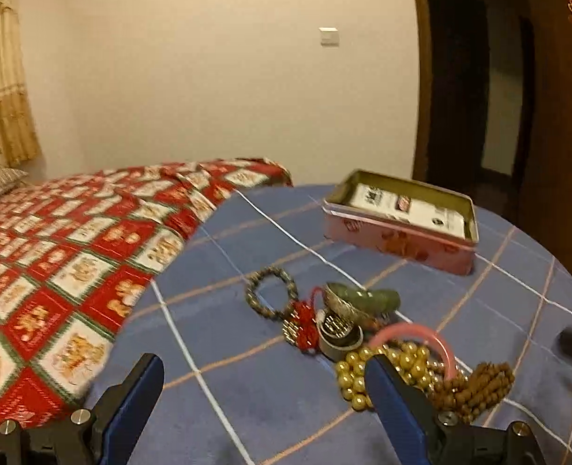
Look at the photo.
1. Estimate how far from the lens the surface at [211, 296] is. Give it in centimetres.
approx. 27.0 cm
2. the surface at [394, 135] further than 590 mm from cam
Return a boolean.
true
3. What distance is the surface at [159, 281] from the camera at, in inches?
approx. 11.3 in
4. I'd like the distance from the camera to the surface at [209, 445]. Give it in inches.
approx. 5.5 in
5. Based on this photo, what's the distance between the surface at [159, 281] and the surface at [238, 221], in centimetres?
approx. 15.1 cm
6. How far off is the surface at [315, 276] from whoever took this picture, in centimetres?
approx. 30.4 cm
